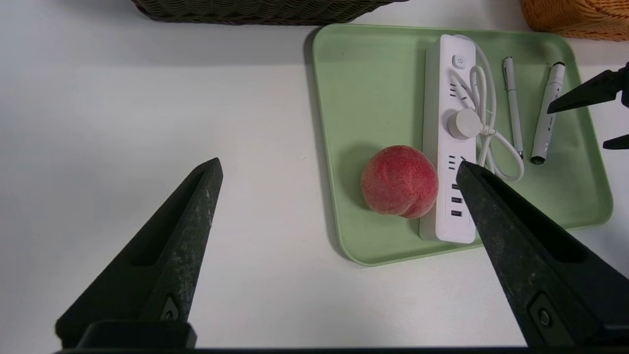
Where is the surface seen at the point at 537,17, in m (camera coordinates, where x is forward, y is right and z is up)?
(0.426, 0.304, 0.219)

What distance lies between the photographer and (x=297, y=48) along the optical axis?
352mm

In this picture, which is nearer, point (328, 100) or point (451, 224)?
point (451, 224)

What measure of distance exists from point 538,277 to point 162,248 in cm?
9.5

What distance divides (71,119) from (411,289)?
0.370 metres

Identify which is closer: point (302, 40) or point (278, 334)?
point (278, 334)

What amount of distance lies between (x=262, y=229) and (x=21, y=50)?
27.4cm

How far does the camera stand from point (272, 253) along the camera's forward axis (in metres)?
0.307

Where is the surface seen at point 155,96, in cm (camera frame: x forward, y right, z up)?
(30.7, -15.5, 8.1)

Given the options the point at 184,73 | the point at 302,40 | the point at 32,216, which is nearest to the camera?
the point at 32,216

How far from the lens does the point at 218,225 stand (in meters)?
0.300

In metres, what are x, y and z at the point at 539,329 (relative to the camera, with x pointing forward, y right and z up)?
(0.079, 0.057, -0.038)

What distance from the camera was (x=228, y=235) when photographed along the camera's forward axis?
0.301 meters

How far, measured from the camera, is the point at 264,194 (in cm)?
31.5

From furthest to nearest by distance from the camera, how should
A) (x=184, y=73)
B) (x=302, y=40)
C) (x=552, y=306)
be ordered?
(x=302, y=40) > (x=184, y=73) > (x=552, y=306)

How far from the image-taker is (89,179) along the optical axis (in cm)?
28.1

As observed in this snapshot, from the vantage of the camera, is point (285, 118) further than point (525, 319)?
Yes

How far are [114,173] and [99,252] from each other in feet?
0.231

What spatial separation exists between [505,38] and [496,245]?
1.429 ft

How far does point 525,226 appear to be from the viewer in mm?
87

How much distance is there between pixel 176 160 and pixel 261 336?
183 millimetres

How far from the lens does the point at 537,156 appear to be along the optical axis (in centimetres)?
39.4

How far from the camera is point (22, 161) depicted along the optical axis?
27.1cm
